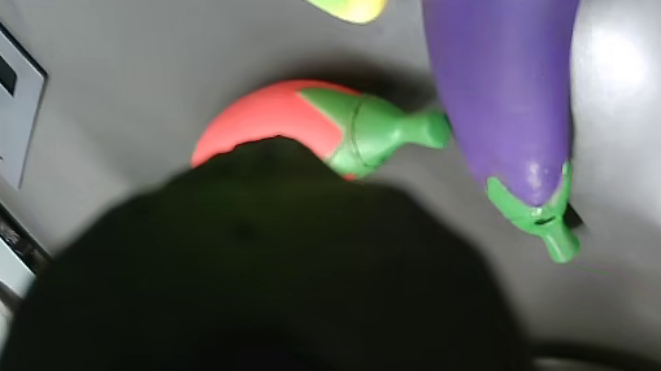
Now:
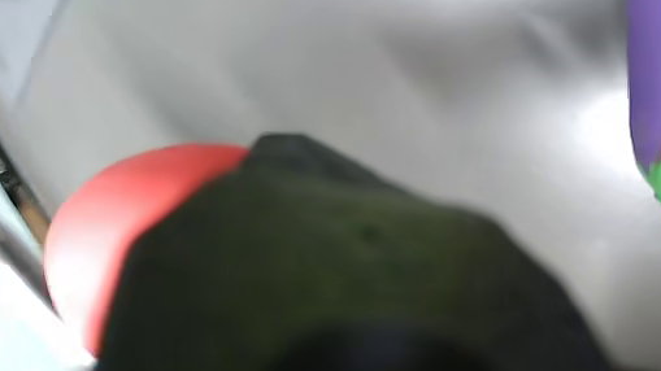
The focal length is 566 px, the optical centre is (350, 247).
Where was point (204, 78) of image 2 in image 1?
[163, 160]
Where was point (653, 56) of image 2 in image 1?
[454, 115]
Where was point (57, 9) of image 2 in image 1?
[38, 114]
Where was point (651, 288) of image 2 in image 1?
[538, 275]
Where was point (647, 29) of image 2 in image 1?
[444, 95]
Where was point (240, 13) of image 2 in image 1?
[175, 110]
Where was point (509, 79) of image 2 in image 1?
hidden
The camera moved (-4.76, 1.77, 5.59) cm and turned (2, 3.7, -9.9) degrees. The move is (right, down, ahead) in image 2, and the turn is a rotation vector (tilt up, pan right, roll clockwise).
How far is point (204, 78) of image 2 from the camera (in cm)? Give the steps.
Same point in image 1: (163, 160)
Lens distortion: too large to triangulate
Estimated depth ~ 23.1 cm
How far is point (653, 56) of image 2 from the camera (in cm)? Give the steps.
Same point in image 1: (454, 115)
Lens distortion: too large to triangulate
Estimated depth ~ 11.5 cm
